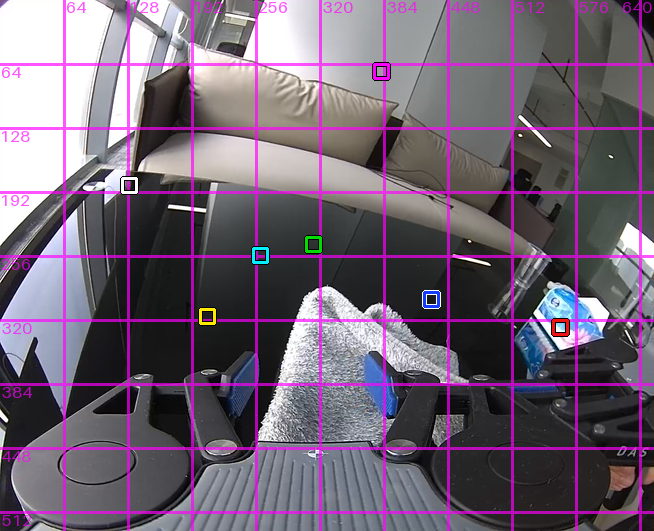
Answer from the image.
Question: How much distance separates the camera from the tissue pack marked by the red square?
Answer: Around 40.3cm.

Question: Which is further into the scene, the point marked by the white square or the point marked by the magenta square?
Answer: The point marked by the magenta square is more distant.

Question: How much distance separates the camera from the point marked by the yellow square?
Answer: Around 24.1cm.

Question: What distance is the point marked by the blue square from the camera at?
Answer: Depth: 38.0cm.

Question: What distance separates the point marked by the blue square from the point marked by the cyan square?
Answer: Looks like 22.4cm.

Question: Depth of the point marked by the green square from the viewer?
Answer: Around 39.8cm.

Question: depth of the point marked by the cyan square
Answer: Close to 33.9cm.

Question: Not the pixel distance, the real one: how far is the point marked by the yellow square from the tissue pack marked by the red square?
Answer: Looks like 55.2cm.

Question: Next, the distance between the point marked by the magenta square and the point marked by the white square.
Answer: Straight line: 159.8cm.

